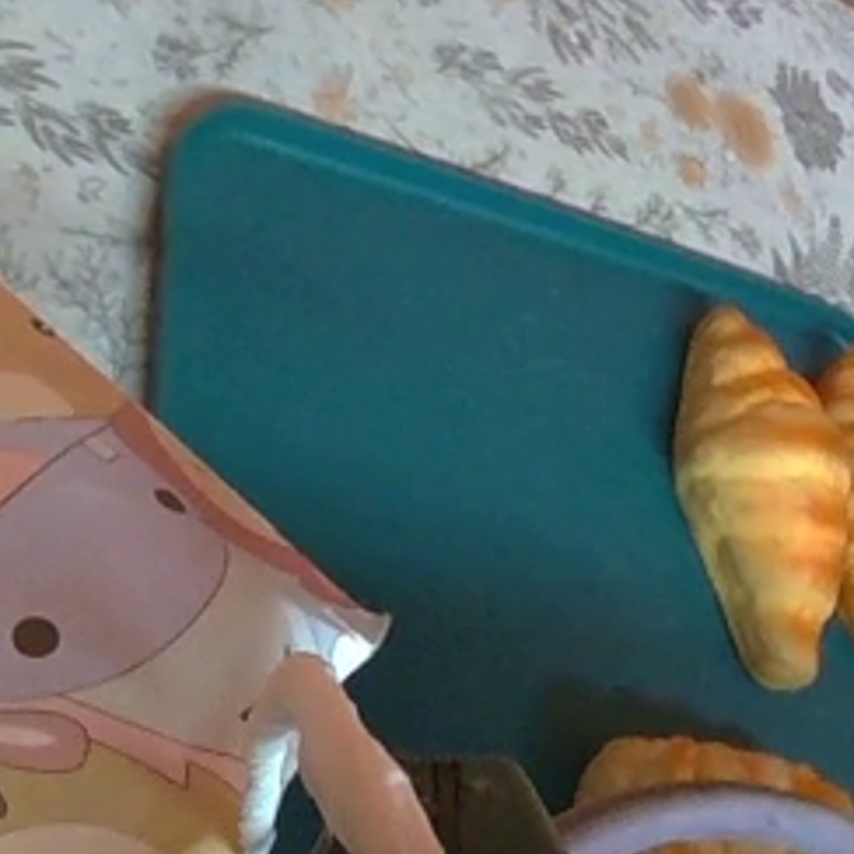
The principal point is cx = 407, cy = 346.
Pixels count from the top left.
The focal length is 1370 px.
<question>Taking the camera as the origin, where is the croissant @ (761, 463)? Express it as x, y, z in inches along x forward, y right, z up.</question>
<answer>(20.3, 5.3, -1.7)</answer>
